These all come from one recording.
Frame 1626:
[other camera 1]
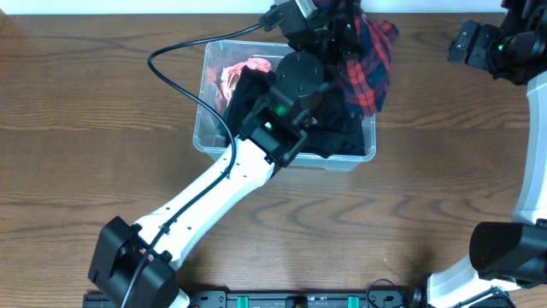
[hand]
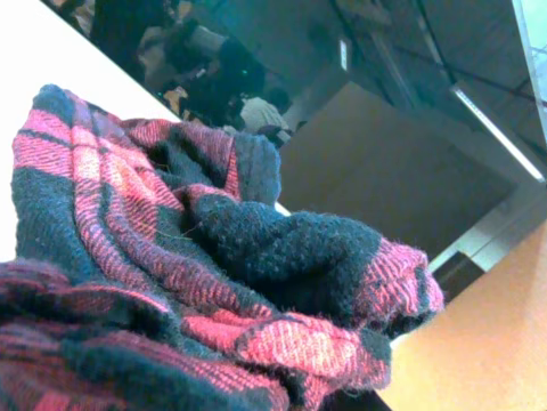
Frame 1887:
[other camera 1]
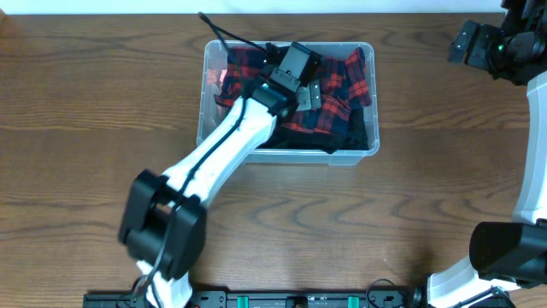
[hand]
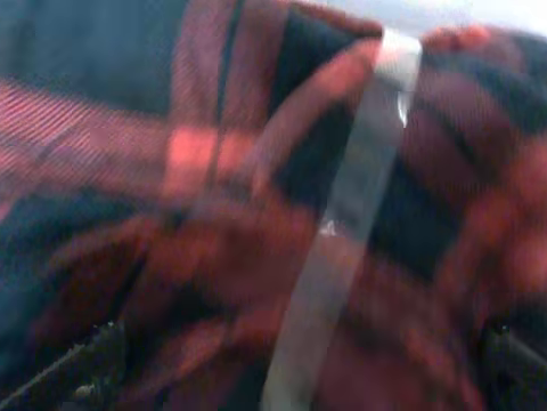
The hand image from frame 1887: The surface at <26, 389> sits 7 centimeters from the camera.
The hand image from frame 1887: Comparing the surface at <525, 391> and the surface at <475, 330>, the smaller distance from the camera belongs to the surface at <525, 391>.
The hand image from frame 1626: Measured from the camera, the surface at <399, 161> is 88 centimeters away.
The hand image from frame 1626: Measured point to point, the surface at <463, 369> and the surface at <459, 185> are 40 centimeters apart.
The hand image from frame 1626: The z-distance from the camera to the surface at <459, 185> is 83 centimeters.
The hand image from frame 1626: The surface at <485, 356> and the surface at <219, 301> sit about 73 centimeters from each other.
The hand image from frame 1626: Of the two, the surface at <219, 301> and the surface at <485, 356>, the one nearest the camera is the surface at <219, 301>.
